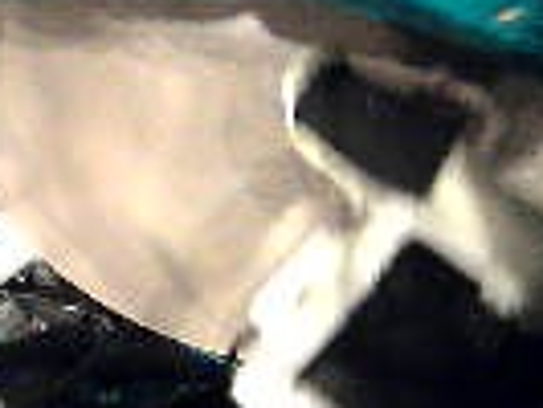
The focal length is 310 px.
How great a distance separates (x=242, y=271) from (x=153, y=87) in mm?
93

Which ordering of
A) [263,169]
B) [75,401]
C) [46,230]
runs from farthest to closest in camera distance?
[75,401] > [46,230] > [263,169]

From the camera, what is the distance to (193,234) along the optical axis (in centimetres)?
14.8

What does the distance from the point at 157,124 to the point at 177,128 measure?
11mm

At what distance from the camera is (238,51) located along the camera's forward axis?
96 millimetres

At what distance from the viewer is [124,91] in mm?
123

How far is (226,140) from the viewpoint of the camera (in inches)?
4.53

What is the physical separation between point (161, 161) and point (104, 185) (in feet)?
0.179

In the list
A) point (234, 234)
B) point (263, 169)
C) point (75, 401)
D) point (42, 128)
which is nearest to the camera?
point (263, 169)

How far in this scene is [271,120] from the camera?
10.4 centimetres

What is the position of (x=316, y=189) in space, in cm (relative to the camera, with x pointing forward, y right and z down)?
(11.1, 1.6, -0.5)

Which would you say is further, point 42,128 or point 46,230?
point 46,230

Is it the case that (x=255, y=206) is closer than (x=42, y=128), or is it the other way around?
(x=255, y=206)

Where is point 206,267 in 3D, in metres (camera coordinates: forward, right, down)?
(0.156, -0.033, 0.033)

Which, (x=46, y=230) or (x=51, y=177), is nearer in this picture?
(x=51, y=177)

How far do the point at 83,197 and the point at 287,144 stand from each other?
0.480ft

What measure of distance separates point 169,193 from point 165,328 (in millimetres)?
121

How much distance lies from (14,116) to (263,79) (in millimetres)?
207

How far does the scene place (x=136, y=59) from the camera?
11.2 cm

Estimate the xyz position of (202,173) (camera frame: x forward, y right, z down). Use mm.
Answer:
(127, -29, -12)

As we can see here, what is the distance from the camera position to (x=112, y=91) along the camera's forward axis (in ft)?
0.413

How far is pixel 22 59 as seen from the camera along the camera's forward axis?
0.143 meters

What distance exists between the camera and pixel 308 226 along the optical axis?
0.394 feet
